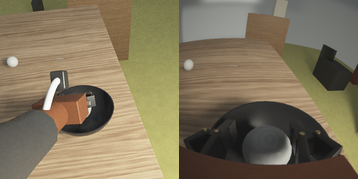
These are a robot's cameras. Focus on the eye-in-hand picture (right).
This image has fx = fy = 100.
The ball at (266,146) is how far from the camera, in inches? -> Roughly 3.9 in
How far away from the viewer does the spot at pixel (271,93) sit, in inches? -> Roughly 11.0 in
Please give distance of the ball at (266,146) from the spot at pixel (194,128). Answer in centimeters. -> Roughly 16.2 cm
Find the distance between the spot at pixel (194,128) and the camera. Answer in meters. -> Roughly 0.163 m
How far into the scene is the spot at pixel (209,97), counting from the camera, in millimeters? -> Roughly 236 mm
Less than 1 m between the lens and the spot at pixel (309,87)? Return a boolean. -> False
